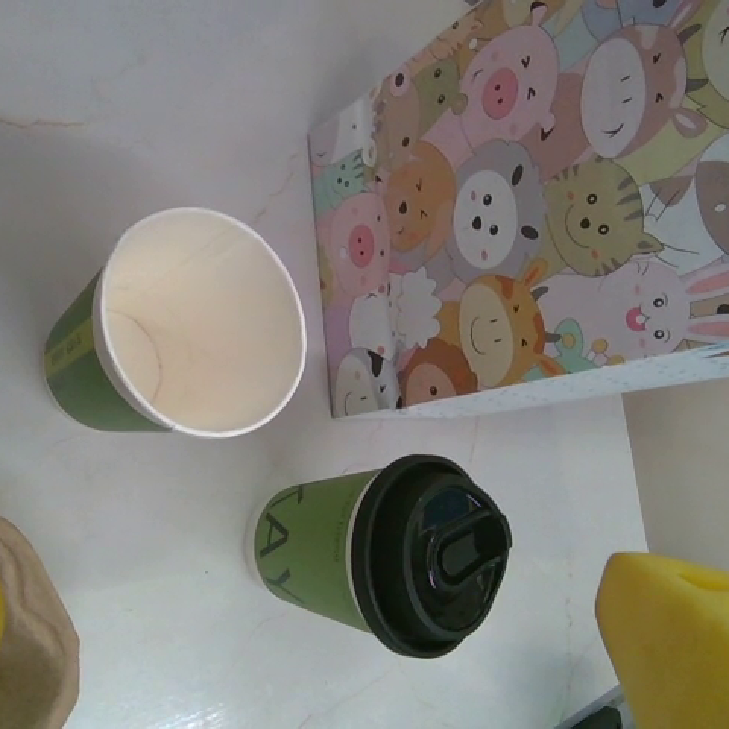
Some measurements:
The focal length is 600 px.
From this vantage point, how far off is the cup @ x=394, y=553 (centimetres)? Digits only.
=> 24.7
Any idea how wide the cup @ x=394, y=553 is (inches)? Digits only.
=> 3.2
